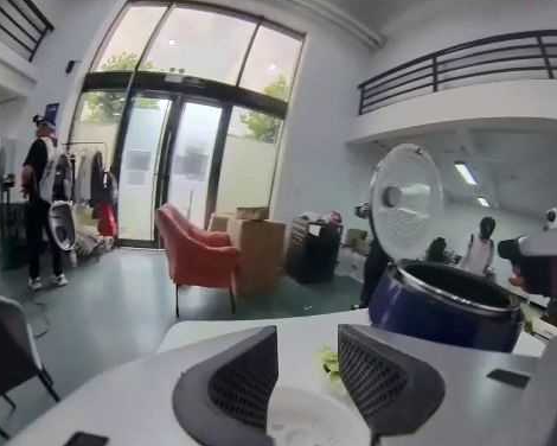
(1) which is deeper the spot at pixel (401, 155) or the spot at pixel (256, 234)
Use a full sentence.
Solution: Of the spot at pixel (401, 155) and the spot at pixel (256, 234), the one sitting further away is the spot at pixel (256, 234).
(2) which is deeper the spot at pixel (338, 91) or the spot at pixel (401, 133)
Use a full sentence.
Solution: Of the spot at pixel (338, 91) and the spot at pixel (401, 133), the one sitting further away is the spot at pixel (338, 91).
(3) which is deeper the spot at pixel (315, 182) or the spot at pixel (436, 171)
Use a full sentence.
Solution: Of the spot at pixel (315, 182) and the spot at pixel (436, 171), the one sitting further away is the spot at pixel (315, 182).
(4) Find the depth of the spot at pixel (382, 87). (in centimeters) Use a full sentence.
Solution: Along the camera's viewing axis, the spot at pixel (382, 87) is 251 centimeters out.
